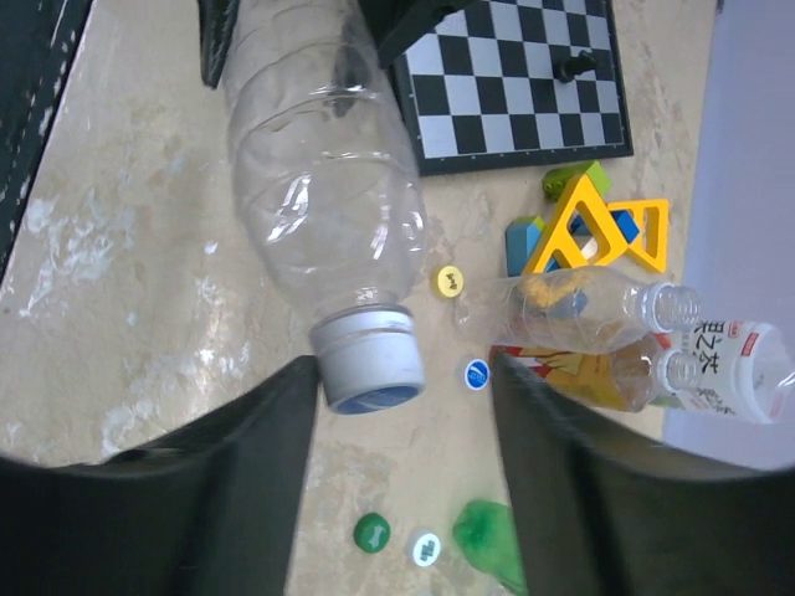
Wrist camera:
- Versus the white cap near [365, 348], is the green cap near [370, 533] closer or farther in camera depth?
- farther
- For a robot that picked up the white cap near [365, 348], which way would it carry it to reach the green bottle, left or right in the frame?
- right
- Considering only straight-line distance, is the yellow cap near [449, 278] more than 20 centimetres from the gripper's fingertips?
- yes
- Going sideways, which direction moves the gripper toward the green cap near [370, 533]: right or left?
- left
